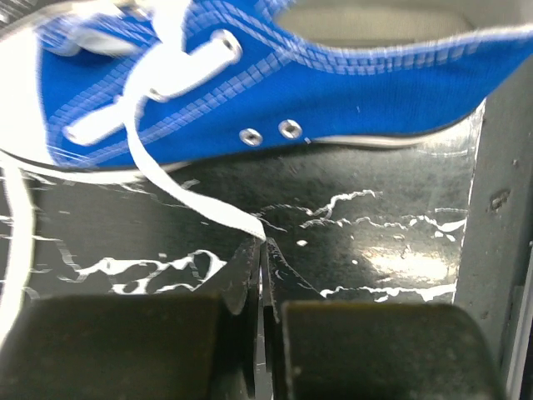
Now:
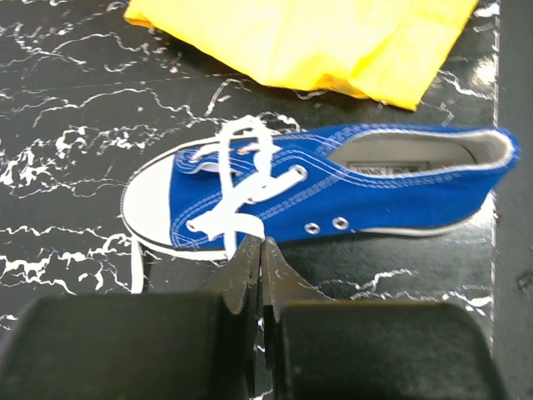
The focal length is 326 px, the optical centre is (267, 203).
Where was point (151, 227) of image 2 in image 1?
[20, 142]
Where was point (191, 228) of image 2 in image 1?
[73, 139]
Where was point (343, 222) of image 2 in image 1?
[294, 127]
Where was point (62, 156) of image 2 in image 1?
out of view
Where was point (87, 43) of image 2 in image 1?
out of view
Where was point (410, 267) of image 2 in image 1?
[374, 187]
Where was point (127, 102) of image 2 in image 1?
out of view
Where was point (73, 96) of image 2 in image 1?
out of view
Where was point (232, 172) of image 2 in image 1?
[125, 47]
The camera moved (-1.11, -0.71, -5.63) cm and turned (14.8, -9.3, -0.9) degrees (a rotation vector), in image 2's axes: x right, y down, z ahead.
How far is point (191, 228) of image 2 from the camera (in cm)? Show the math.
In image 1: (73, 139)
Lens distortion: small
Without the rotation = (73, 139) rotated by (-14.8, 9.3, 0.9) degrees = (142, 223)
Shift in x = 142 − 191 = -49 px
Pixels from centre = 142 − 267 = -125 px
Depth = (focal length × move right − pixels from centre × move ahead) ÷ shift = (326 × (-1.11) − (-125) × (-5.63)) ÷ (-49) = (-361.86 − 703.75) ÷ (-49) = -1065.61 ÷ (-49) = 21.7 cm
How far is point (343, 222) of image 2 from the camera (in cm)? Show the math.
In image 1: (294, 127)
Lens distortion: small
Without the rotation = (294, 127) rotated by (-14.8, 9.3, 0.9) degrees = (348, 213)
Shift in y = 213 − 222 = -9 px, too small to triangulate
Depth ≈ 18.9 cm
